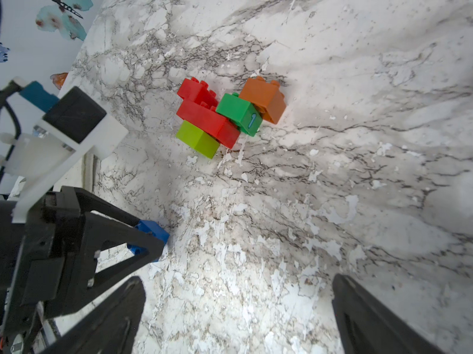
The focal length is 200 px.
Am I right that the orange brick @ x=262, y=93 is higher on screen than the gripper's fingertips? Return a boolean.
true

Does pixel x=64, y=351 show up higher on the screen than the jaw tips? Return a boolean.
false

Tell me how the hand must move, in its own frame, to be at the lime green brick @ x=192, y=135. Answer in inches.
left by 1.7 inches / up by 1.3 inches / forward by 5.1 inches

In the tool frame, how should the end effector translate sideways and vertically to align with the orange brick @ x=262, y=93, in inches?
right by 0.9 inches / up by 2.8 inches

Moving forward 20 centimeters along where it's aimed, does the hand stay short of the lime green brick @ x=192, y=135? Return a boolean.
false

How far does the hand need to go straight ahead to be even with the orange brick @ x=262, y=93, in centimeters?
11.8 centimeters

